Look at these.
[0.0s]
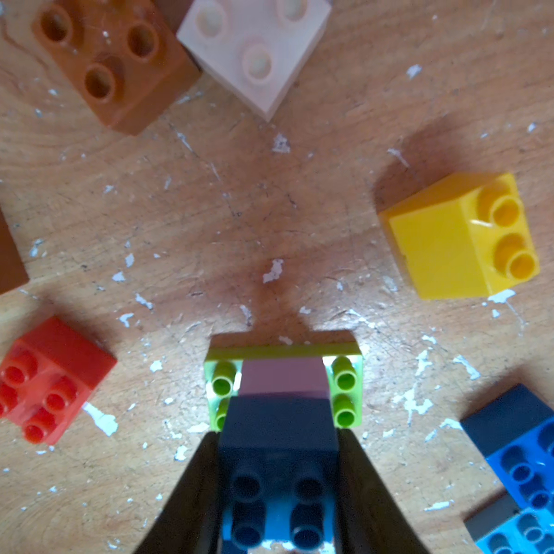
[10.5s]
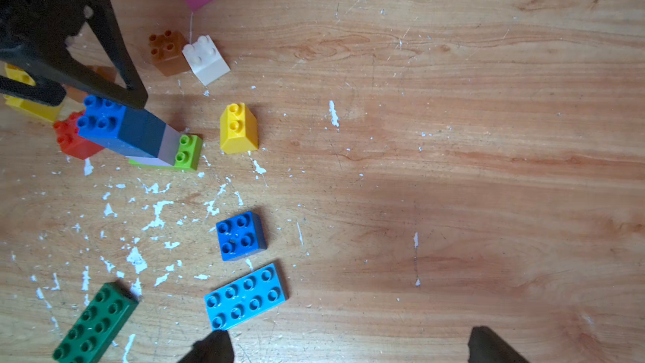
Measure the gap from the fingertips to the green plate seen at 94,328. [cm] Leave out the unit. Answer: 24.5
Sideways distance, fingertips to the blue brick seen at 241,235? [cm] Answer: left by 9.3
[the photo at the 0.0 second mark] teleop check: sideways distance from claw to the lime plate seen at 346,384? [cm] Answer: right by 2.6
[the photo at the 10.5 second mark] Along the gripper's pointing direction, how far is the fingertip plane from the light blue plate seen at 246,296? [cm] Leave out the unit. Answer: 9.1
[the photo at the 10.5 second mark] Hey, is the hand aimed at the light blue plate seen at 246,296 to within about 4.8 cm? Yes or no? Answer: no
